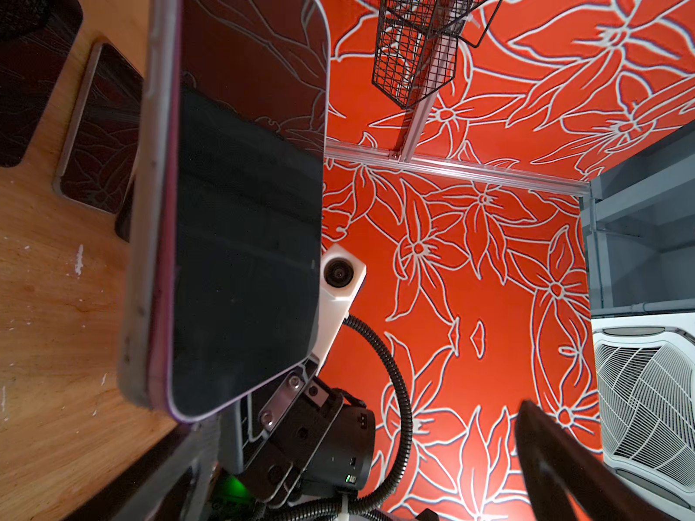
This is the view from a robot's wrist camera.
At what distance from the camera does the screen located at (245, 226) appear? Use inches. Answer: 3.4in.
Let me check the distance from the screen located at (245, 226) to point (497, 484). Use inches. Answer: 33.4in.
What's the as-the-crow-flies distance from point (128, 105) to point (438, 114)? Use inches. Answer: 23.1in.
please estimate depth for point (128, 105)
Use inches. Answer: 12.6in.
Is point (574, 70) more in the foreground than point (497, 484)? Answer: Yes.
Which object lies further away from the lens, point (42, 172) or point (639, 404)? Answer: Point (639, 404).
what is distance of point (210, 286) to the camera
Use inches. Answer: 3.1in.
If you measured straight from point (574, 70) to point (42, 172) with a ruler, what would you get? Use inches. Answer: 29.8in.
